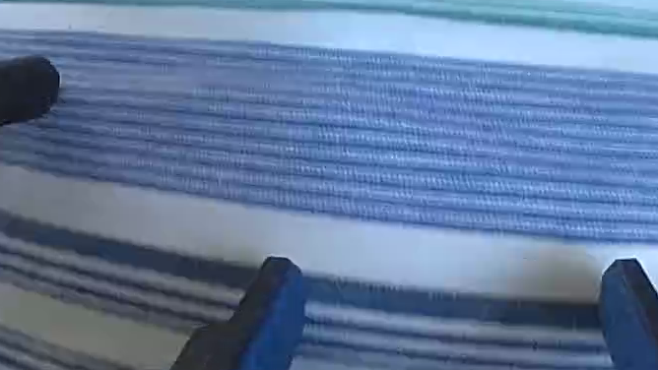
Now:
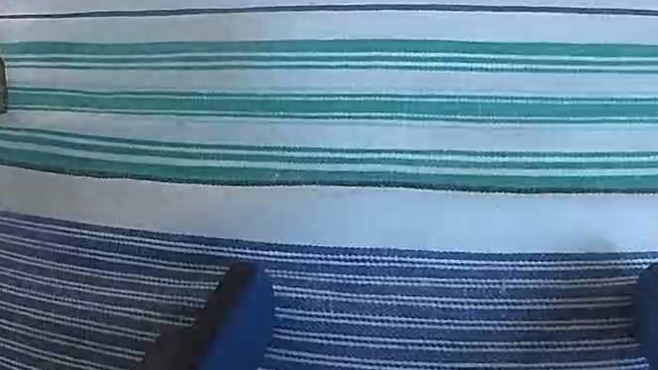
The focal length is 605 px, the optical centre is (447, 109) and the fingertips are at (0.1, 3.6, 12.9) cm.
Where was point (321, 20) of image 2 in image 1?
out of view
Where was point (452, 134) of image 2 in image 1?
[448, 19]
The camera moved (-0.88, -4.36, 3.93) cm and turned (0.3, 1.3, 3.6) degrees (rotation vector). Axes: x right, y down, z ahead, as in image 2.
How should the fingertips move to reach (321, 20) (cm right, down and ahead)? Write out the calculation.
In image 1: out of view, so can't triangulate
Depth by eye: about 17.0 cm
Right of the camera = (x - centre x) * depth / focal length = (321 - 447) * 17.0 / 605 = -3.5 cm
Down from the camera = (y - centre y) * depth / focal length = (20 - 109) * 17.0 / 605 = -2.5 cm
Offset = (right, down, depth) - fingertips = (-3.5, -2.5, 17.0) - (0.1, 3.6, 12.9) = (-3.6, -6.1, 4.1) cm
Would closing now pinch that exact spot? no
